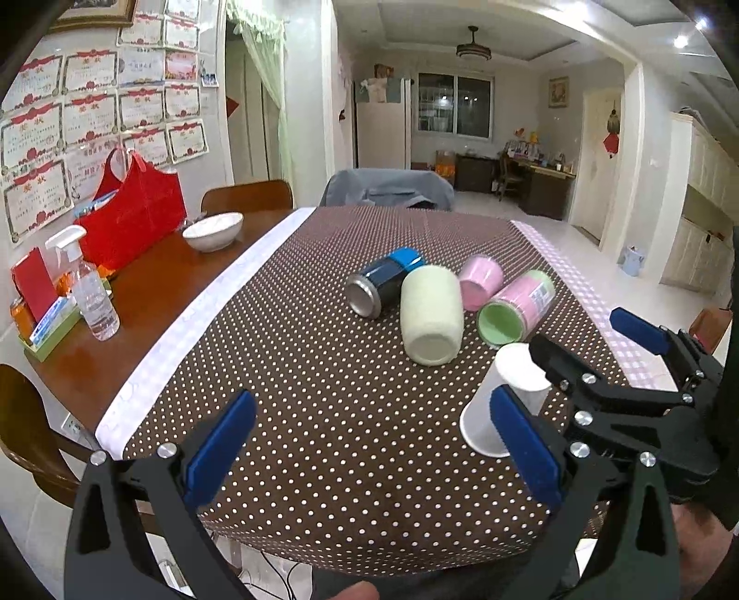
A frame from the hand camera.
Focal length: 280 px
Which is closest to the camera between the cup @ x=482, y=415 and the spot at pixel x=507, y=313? The cup @ x=482, y=415
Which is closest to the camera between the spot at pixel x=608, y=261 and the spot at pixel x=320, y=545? The spot at pixel x=320, y=545
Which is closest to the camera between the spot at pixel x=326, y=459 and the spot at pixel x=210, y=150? The spot at pixel x=326, y=459
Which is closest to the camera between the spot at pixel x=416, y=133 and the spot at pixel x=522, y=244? The spot at pixel x=522, y=244
